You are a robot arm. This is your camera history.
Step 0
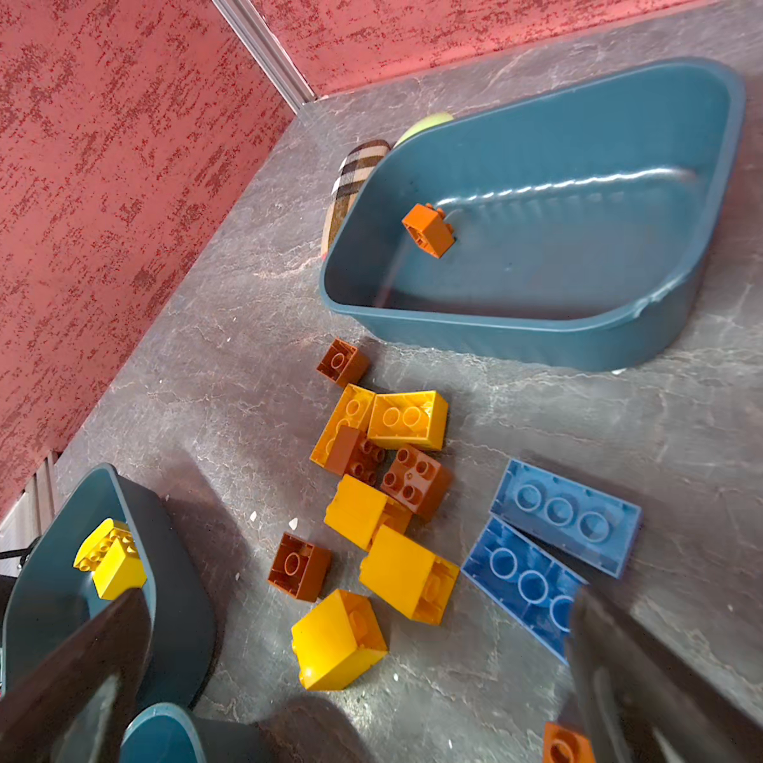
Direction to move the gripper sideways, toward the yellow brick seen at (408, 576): right.
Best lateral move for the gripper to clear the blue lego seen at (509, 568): left.
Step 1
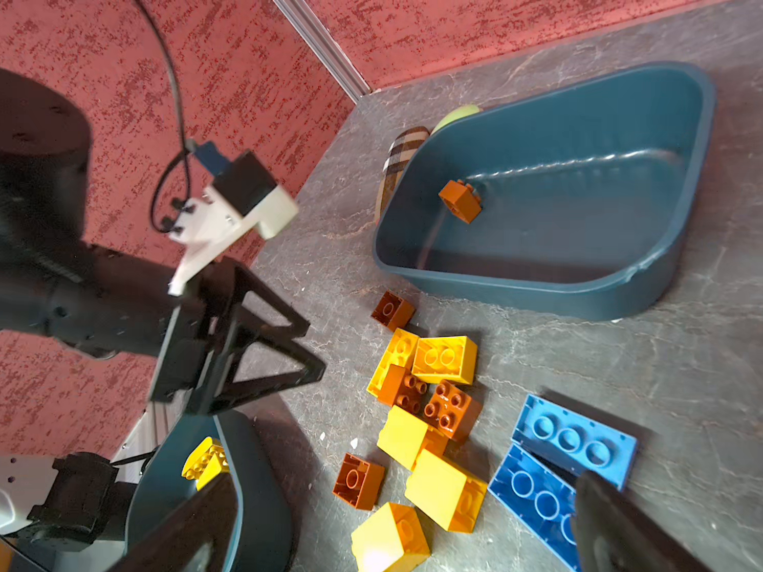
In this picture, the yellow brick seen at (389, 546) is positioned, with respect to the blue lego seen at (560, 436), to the left.
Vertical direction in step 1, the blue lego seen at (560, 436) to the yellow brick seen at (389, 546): down.
